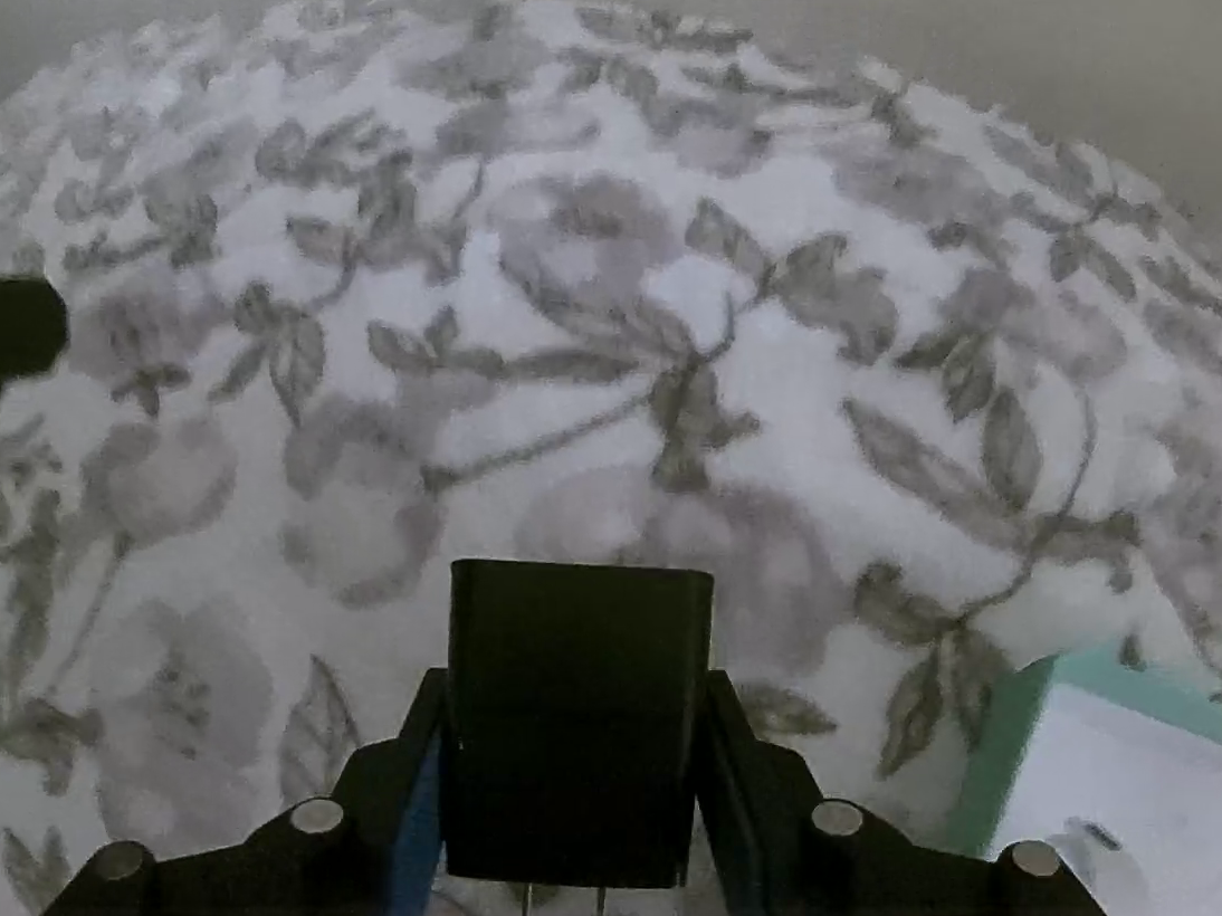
* **the black plug adapter at x=576, y=669 width, estimated:** 3.7 cm.
* **depth to the black plug adapter at x=576, y=669:** 9.9 cm.
